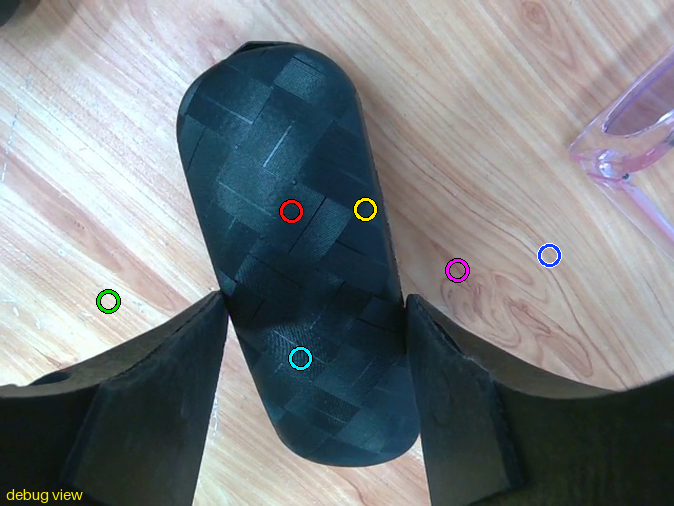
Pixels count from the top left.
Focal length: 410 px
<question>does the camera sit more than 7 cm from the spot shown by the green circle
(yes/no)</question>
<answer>Yes.</answer>
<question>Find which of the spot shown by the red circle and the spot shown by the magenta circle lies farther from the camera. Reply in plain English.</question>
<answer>The spot shown by the magenta circle is deeper.</answer>
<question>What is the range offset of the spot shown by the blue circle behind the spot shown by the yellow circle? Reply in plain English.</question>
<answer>by 3.9 cm</answer>
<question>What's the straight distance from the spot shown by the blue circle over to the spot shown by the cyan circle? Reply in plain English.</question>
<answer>Approximately 10.7 cm.</answer>
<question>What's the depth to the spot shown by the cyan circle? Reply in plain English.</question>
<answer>It's about 13.8 cm away.</answer>
